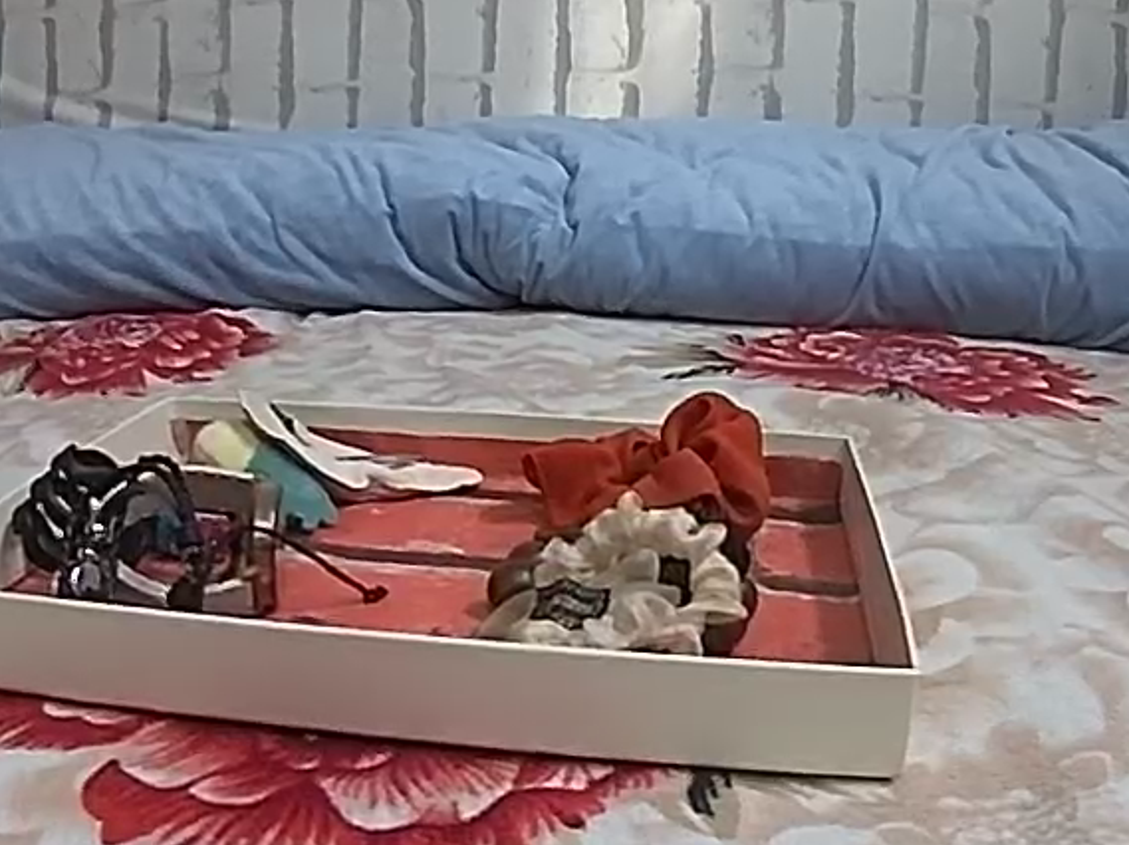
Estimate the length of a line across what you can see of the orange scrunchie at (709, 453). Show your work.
True size ≈ 10.0 cm
Edges: (526, 459), (766, 467)
Size in pixels = √((766 − 526)² + (467 − 459)²) = 240 px
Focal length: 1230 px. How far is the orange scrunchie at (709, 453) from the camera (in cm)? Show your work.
Distance = focal length × true size ÷ size in pixels = 1230 × 10.0 ÷ 240 = 51.2 cm
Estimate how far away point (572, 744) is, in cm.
34.0
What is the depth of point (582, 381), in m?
0.75
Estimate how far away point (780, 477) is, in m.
0.55
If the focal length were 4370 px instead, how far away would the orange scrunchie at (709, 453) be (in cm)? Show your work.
Distance = focal length × true size ÷ size in pixels = 4370 × 10.0 ÷ 240 = 182.1 cm
